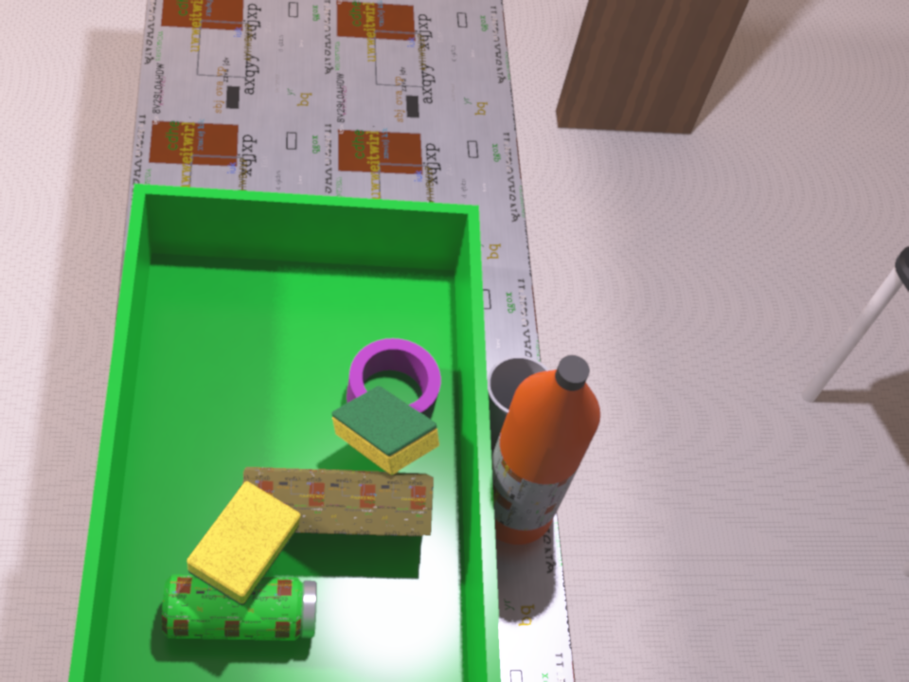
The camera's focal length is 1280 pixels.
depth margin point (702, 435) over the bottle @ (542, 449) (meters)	1.2
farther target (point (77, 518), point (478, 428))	point (77, 518)
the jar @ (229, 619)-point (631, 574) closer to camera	jar @ (229, 619)
